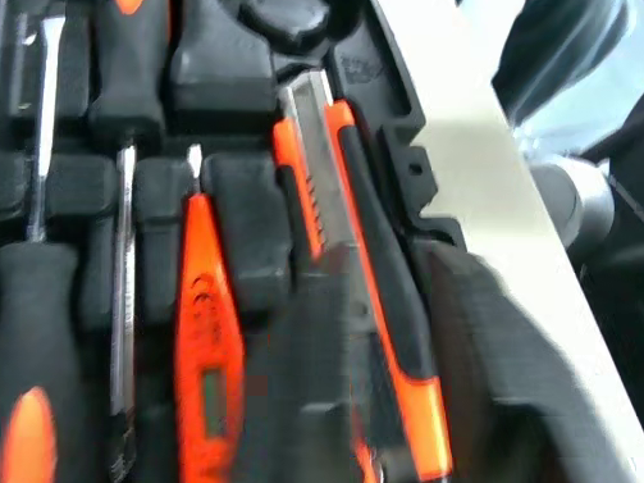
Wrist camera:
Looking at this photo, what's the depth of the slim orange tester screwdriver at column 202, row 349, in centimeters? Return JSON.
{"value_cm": 12.9}
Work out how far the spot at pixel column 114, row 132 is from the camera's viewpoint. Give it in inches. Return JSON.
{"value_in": 6.0}
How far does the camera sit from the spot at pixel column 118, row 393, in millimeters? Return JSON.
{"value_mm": 123}
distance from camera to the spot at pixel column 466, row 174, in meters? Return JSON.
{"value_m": 0.205}
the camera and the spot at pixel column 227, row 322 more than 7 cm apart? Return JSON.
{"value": true}
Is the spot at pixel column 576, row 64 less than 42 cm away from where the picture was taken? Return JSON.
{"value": false}
